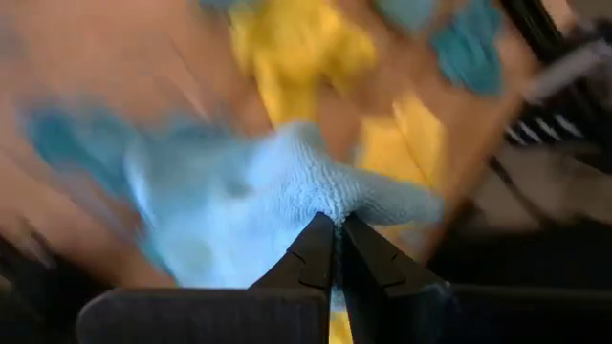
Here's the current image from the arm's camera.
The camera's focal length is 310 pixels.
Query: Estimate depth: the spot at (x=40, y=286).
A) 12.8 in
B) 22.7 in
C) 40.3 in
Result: A
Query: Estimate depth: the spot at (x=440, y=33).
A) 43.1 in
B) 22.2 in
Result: B
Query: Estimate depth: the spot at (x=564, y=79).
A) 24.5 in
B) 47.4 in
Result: A
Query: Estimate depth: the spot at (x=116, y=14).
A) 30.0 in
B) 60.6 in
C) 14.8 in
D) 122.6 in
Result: C
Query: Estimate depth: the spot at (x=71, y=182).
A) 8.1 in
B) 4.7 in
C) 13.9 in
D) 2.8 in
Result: C
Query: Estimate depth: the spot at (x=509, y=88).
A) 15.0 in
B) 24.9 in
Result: B
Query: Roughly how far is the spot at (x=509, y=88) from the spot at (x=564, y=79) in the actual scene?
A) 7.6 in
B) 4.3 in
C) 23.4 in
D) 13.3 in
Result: B
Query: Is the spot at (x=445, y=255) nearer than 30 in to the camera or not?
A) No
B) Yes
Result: B
